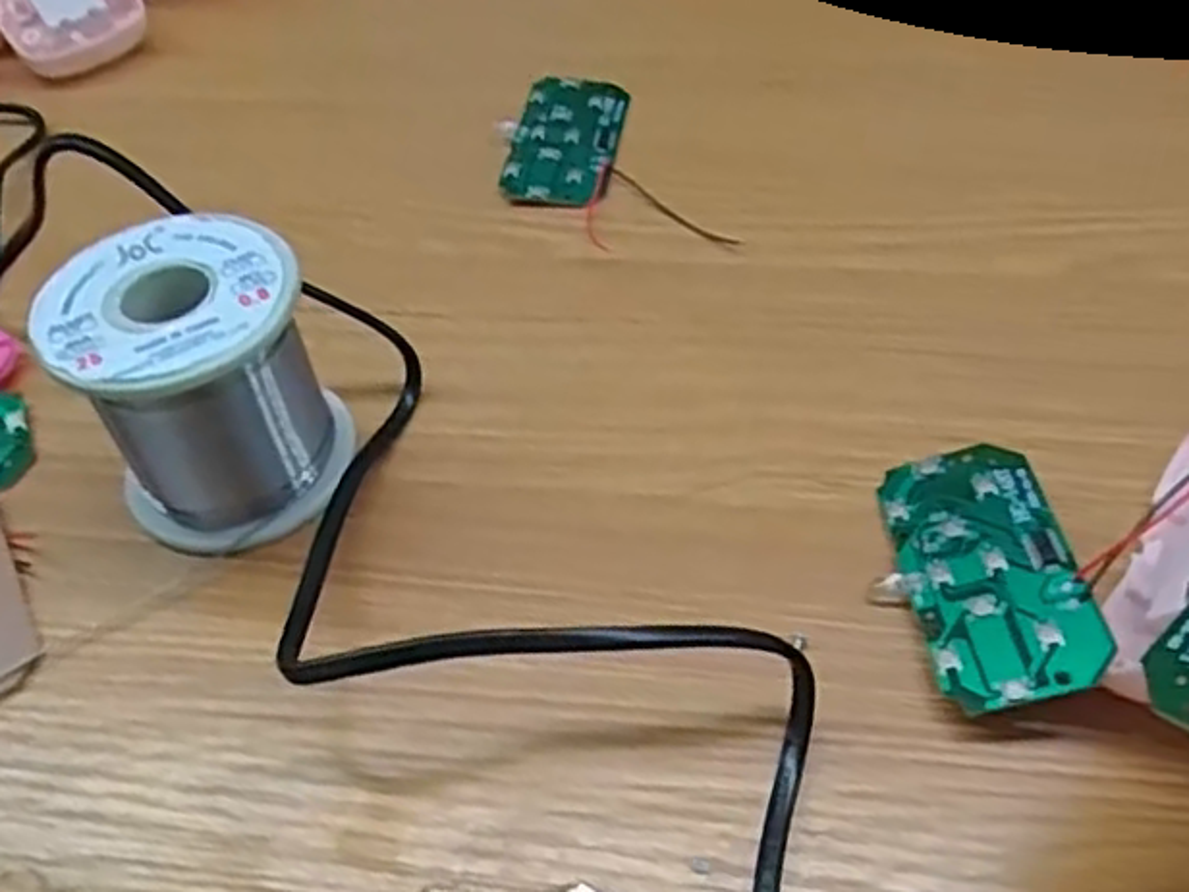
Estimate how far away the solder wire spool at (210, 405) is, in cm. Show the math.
Edge pixels: (115, 234), (295, 531)
Actual size ~ 9.0 cm
Size in pixels = sqrt((295 - 115)**2 + (531 - 234)**2) = 347 px
Focal length ~ 1120 px
Distance = focal length * actual size / size in pixels = 1120 * 9.0 / 347 = 29.0 cm
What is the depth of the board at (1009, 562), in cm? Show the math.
Edge pixels: (925, 457), (1044, 700)
Actual size ~ 6.4 cm
Size in pixels = sqrt((1044 - 925)**2 + (700 - 457)**2) = 271 px
Distance = focal length * actual size / size in pixels = 1120 * 6.4 / 271 = 26.5 cm
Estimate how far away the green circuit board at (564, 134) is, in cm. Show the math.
Edge pixels: (580, 78), (548, 206)
Actual size ~ 4.8 cm
Size in pixels = sqrt((580 - 548)**2 + (206 - 78)**2) = 132 px
Distance = focal length * actual size / size in pixels = 1120 * 4.8 / 132 = 40.7 cm
